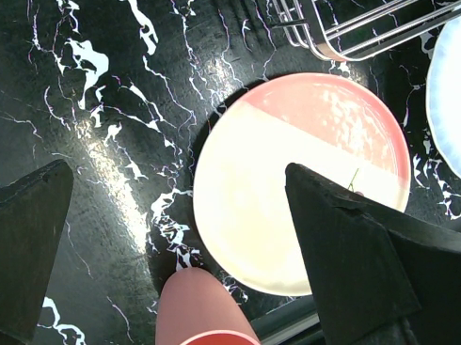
Does the end effector need a leftward or rightward shift to align with the white plate at column 456, row 72? -> right
L/R offset to the pink tumbler from the tips? -> right by 0.012 m
What is the depth gap between the gripper fingertips and the white plate at column 456, row 72, along the approach direction only? -> roughly 0.158 m
